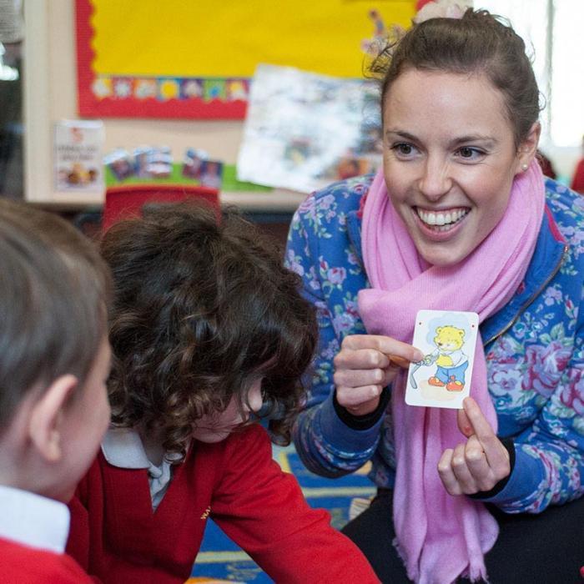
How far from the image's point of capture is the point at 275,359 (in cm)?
127

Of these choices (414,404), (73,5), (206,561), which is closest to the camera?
(414,404)

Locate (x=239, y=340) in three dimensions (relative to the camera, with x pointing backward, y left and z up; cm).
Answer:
(-122, 7, -7)

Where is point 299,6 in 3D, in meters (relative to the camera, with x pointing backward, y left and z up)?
(-3.40, -0.03, 1.06)

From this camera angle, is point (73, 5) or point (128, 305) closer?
point (128, 305)

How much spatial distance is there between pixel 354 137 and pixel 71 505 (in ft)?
8.18

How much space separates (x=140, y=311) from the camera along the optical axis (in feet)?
3.97

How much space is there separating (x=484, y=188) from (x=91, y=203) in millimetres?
2187

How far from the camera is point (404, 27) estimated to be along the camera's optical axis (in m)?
3.46

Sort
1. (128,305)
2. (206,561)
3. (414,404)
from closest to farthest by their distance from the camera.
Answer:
(128,305) < (414,404) < (206,561)

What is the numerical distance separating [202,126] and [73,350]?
2.70 metres

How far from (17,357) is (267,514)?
66cm

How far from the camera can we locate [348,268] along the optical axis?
5.56ft

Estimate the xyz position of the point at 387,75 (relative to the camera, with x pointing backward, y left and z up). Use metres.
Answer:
(-1.56, -0.16, 0.37)

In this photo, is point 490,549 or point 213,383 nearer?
point 213,383

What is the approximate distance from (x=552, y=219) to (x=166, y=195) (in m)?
0.98

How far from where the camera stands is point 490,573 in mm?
1521

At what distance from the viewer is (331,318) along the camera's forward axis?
1706 mm

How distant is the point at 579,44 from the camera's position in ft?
14.2

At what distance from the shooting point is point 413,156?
1.51 m

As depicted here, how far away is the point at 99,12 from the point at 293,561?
250 centimetres

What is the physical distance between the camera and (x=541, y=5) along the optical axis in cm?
426

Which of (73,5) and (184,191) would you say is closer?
(184,191)
